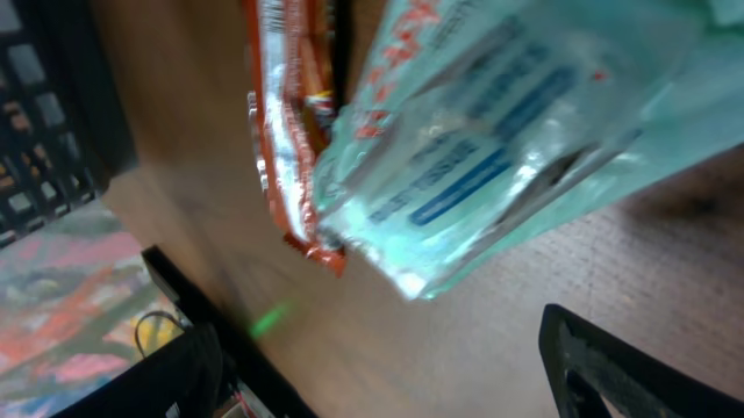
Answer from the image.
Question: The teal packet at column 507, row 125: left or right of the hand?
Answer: right

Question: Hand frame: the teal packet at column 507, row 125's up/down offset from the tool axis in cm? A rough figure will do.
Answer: 6 cm up

